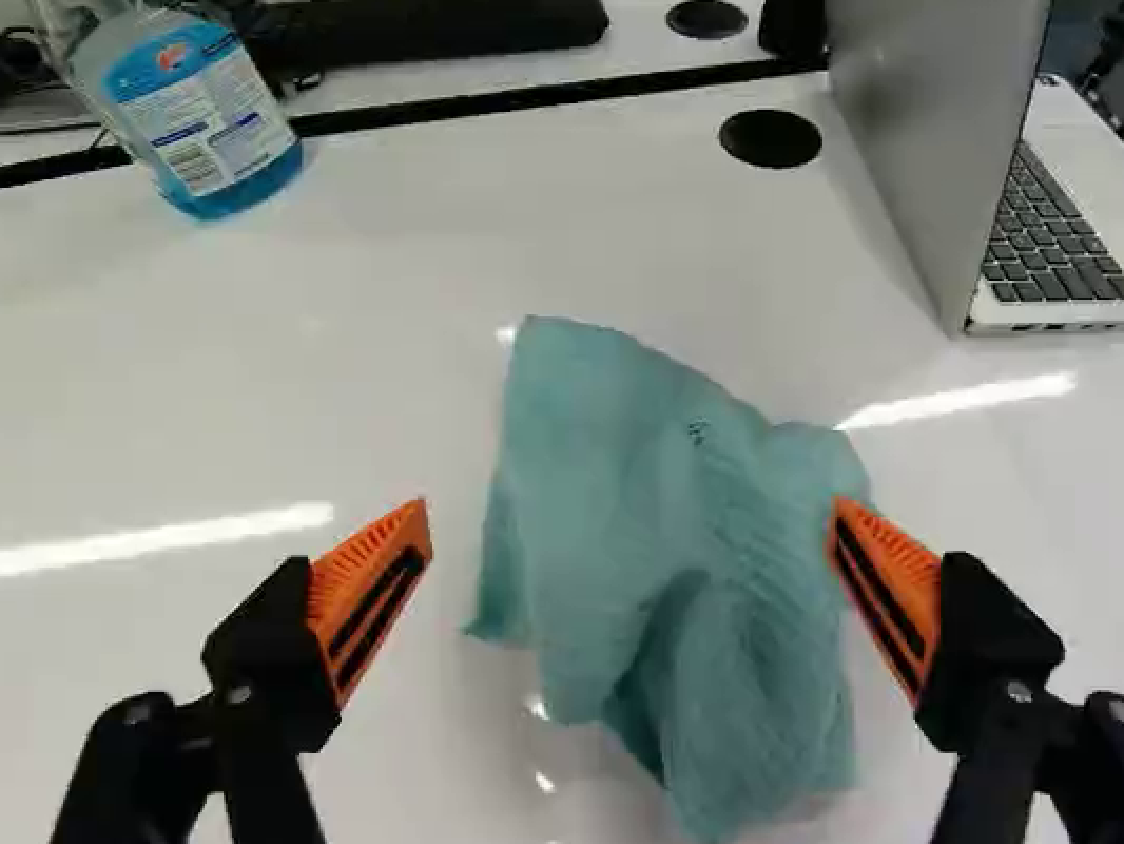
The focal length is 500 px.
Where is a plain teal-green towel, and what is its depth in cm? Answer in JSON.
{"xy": [677, 570], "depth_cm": 18.4}
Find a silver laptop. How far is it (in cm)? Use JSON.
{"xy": [943, 66], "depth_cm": 24.5}
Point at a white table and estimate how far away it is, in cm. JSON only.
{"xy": [182, 363], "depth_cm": 32.4}
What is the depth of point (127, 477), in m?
0.28
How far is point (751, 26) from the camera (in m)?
0.54
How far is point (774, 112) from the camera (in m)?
0.46
